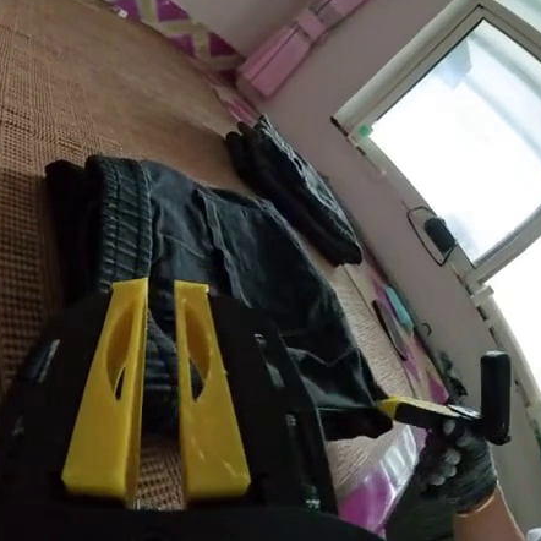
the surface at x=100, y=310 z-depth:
9 cm
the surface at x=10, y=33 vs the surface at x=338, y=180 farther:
The surface at x=338, y=180
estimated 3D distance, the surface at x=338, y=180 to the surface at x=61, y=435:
186 cm
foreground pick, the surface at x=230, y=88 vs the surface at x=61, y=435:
The surface at x=61, y=435
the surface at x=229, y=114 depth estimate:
126 cm
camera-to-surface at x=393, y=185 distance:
171 cm
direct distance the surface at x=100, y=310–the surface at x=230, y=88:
216 cm
